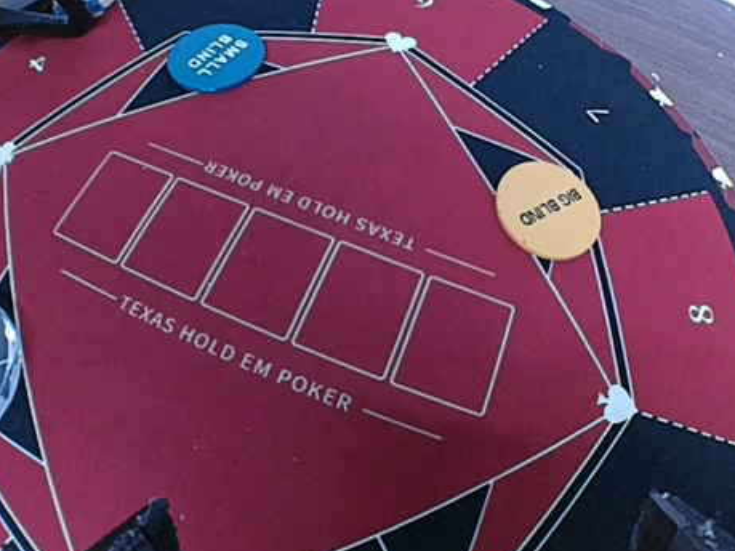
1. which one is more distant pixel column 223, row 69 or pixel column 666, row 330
Pixel column 223, row 69
